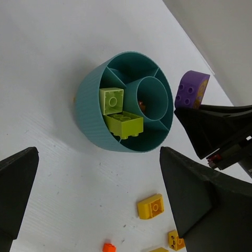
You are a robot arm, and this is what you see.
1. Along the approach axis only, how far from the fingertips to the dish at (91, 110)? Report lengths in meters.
0.113 m
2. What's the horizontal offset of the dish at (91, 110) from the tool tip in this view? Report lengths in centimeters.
Left by 1.3 cm
